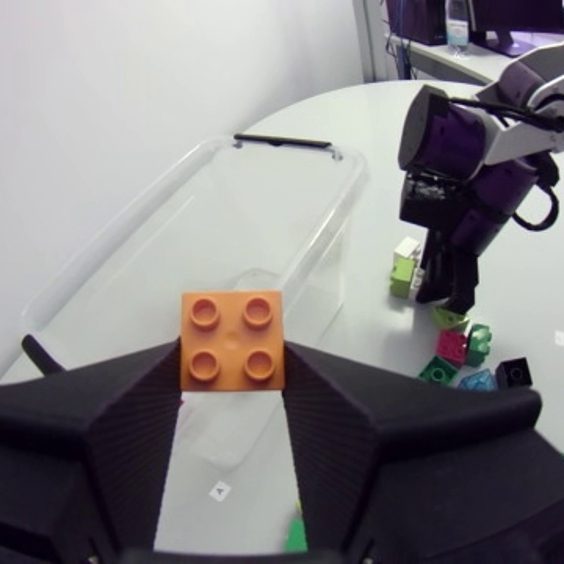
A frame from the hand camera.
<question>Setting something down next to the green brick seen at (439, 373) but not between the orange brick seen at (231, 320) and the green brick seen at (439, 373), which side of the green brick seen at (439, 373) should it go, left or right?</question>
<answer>Right.</answer>
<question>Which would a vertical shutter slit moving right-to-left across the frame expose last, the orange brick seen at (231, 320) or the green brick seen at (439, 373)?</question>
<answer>The orange brick.</answer>
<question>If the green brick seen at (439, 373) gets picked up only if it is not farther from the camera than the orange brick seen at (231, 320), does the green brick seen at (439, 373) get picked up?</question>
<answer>No.</answer>
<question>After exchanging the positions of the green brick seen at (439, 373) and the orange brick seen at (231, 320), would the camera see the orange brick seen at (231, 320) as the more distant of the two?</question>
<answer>Yes.</answer>
